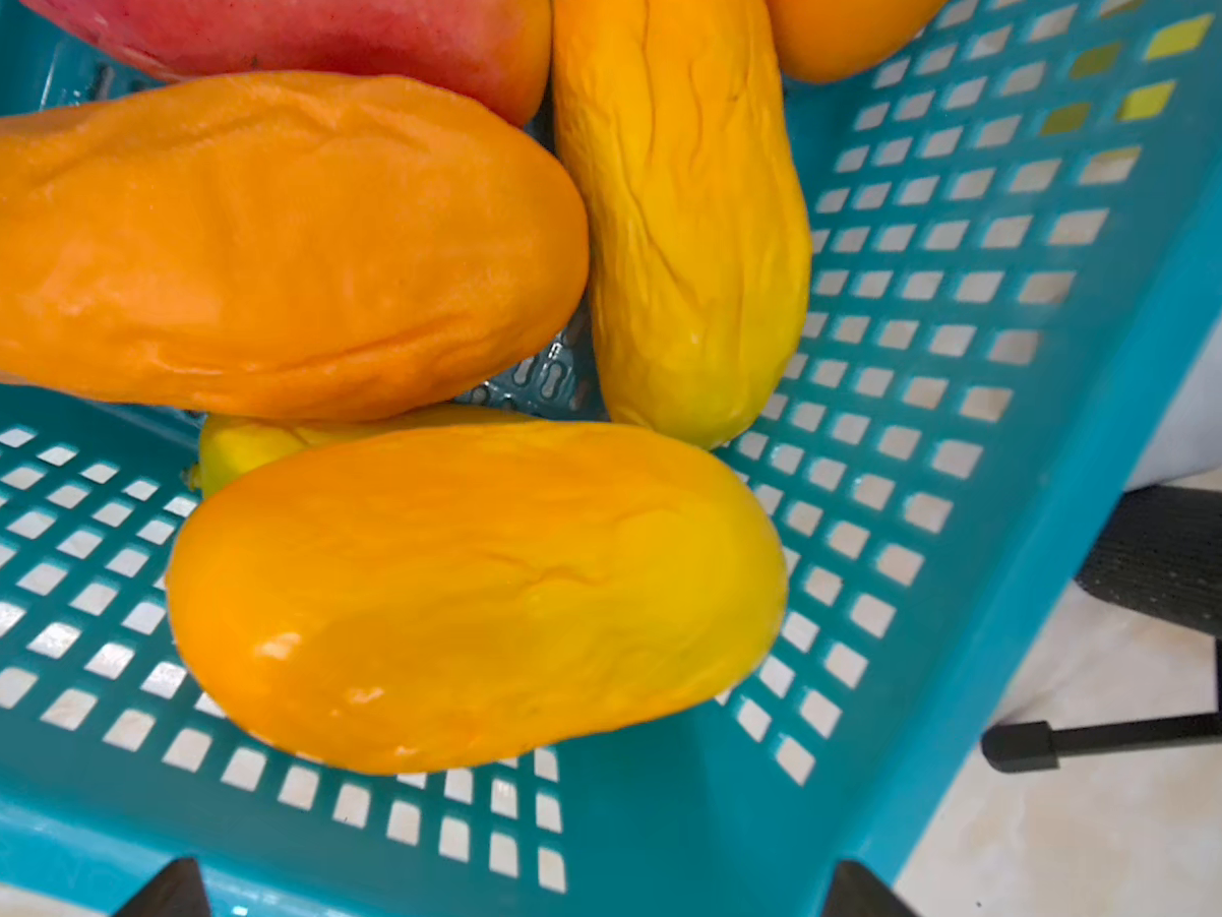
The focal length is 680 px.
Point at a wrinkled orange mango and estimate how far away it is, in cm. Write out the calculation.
Position in the image: (442, 595)
Edge pixels: (177, 643), (777, 539)
Apparent size = sqrt((777 - 177)^2 + (643 - 539)^2) = 609 px
True size: about 10.1 cm
Depth = focal length * true size / apparent size = 680 * 10.1 / 609 = 11.3 cm
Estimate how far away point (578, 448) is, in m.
0.117
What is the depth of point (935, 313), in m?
0.141
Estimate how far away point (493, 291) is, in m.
0.128
